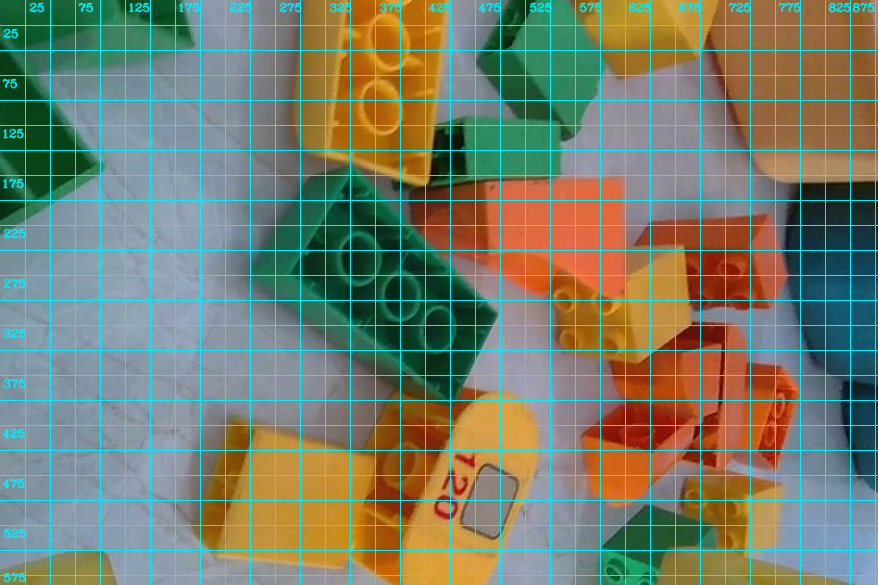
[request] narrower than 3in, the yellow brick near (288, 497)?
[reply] yes
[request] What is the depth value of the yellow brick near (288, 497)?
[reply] 5.9in
